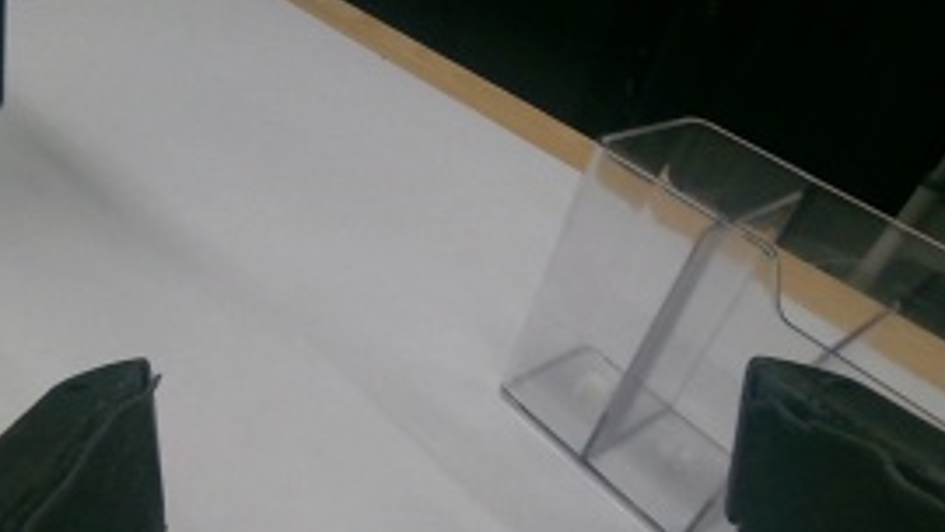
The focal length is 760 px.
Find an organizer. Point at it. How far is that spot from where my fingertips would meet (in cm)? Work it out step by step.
Where the fingertips would meet: at (436, 397), depth ≈ 11.2 cm
Organizer: at (726, 264), depth ≈ 20.1 cm
Forward = object depth − fingertip depth = 20.1 − 11.2 = 8.9 cm
Right of the fingertips ≈ 8.4 cm
Down from the fingertips ≈ -3.0 cm
Total distance = √(forward² + right² + down²) = √(8.9² + 8.4² + (-3.0)²) = 12.6 cm
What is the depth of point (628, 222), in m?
0.220
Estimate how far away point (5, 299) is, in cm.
27.3
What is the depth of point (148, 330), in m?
0.275
